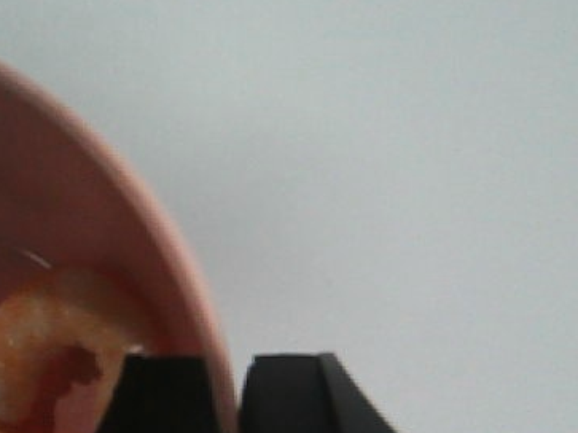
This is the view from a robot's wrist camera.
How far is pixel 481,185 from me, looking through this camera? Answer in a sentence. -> By my estimate, pixel 481,185 is 0.283m from the camera.
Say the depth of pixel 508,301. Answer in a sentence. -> Along the camera's viewing axis, pixel 508,301 is 0.279m out.
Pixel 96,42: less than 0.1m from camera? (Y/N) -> N
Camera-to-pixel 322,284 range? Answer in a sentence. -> Pixel 322,284 appears at a camera distance of 0.269m.
